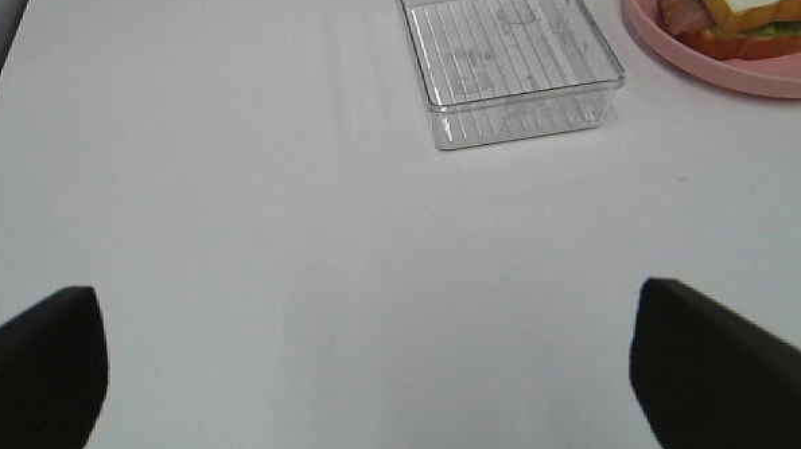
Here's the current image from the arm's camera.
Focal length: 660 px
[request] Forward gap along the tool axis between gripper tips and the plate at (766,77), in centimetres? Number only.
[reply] 34.7
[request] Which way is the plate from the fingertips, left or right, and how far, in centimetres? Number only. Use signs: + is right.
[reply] 28.1
